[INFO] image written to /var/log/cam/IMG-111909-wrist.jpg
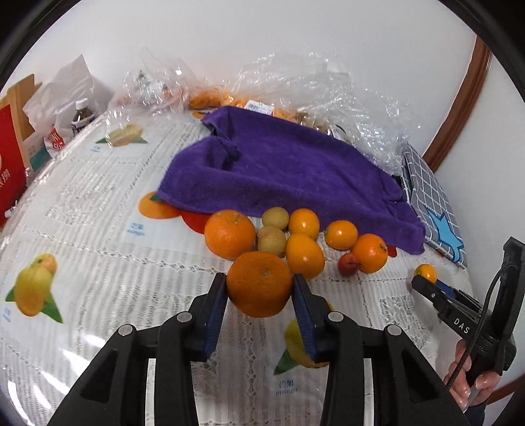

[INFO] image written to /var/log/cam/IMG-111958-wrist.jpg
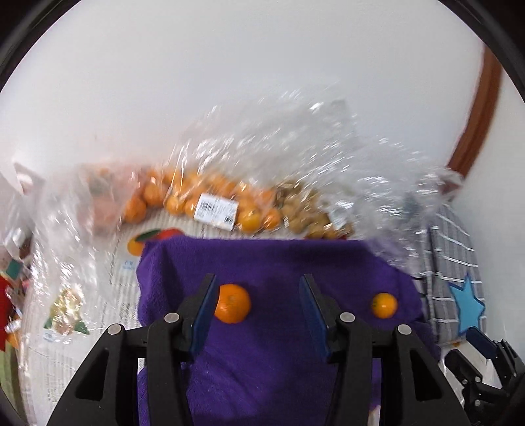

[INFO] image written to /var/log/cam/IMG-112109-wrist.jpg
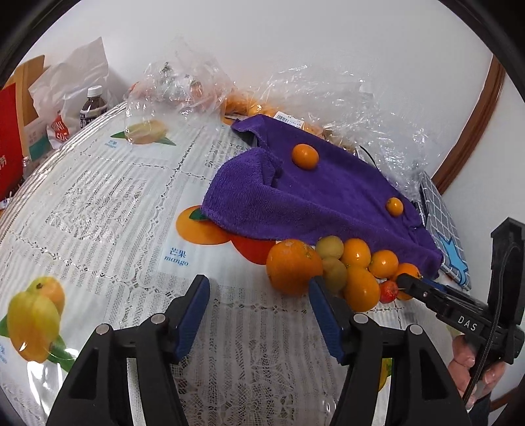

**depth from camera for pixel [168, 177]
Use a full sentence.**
From the lens, pixel [168, 177] is about 17.3 centimeters away.

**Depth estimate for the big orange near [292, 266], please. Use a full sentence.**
In this image, the depth of the big orange near [292, 266] is roughly 12.6 centimeters.

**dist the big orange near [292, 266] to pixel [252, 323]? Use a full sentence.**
Pixel [252, 323] lies at a distance from the big orange near [292, 266] of about 4.5 centimeters.

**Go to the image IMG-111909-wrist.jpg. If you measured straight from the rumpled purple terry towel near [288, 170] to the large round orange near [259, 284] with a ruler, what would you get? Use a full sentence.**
distance from the rumpled purple terry towel near [288, 170] to the large round orange near [259, 284] is roughly 20.4 centimeters

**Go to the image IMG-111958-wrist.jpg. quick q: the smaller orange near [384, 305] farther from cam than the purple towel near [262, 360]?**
Yes.

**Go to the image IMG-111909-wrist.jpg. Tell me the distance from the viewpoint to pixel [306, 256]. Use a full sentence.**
From where the picture was taken, pixel [306, 256] is about 15.9 centimeters away.

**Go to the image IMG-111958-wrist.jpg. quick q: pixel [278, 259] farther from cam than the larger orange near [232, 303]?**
Yes.

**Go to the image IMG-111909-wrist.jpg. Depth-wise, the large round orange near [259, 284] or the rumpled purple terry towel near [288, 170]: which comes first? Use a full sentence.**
When the large round orange near [259, 284] and the rumpled purple terry towel near [288, 170] are compared by distance to the camera, the closer is the large round orange.

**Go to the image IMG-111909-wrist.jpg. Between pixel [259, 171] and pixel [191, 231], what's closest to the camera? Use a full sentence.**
Comparing pixel [259, 171] and pixel [191, 231], the smaller distance from the camera belongs to pixel [191, 231].

